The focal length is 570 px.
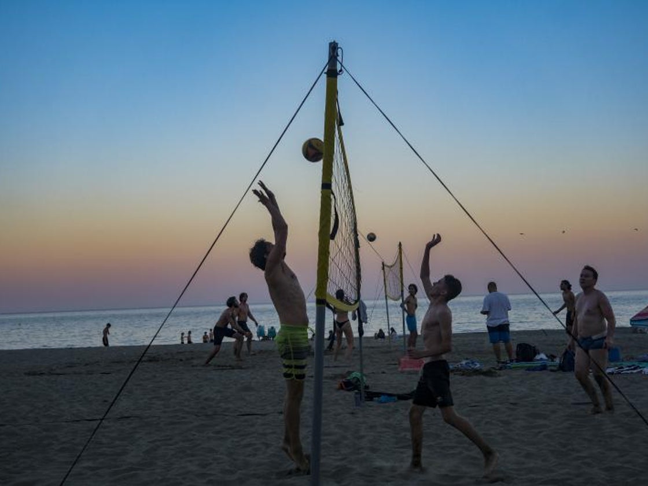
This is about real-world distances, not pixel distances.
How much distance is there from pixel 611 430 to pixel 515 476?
1.93m

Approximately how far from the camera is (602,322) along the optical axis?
659 cm

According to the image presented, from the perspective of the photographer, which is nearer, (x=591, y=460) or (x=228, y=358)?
(x=591, y=460)

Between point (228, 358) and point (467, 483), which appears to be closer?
point (467, 483)

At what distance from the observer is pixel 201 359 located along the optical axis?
16346 millimetres

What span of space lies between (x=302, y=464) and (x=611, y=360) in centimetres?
962

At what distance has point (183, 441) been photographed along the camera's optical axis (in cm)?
607

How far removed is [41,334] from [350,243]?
63.6 m

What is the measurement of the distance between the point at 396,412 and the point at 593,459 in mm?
2683

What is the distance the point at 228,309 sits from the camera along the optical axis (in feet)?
45.0

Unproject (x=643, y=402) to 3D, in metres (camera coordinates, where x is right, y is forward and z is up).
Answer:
(4.03, 7.17, -2.02)

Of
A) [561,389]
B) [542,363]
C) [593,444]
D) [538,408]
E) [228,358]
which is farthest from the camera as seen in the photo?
[228,358]

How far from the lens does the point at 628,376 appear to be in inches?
374

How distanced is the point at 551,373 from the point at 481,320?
45.9 metres

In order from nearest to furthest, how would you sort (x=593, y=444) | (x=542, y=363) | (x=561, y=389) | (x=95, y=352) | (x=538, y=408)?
(x=593, y=444), (x=538, y=408), (x=561, y=389), (x=542, y=363), (x=95, y=352)

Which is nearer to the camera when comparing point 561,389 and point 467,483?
point 467,483

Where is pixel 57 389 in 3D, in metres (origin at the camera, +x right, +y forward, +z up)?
(-4.93, 10.43, -2.70)

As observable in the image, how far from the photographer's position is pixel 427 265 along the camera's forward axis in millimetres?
5293

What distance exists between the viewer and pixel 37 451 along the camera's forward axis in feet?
19.1

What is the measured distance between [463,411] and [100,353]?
17510mm

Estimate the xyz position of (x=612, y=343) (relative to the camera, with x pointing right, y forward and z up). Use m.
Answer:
(3.27, 6.44, -1.14)

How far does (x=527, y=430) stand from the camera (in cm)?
599

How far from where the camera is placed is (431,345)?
15.1ft
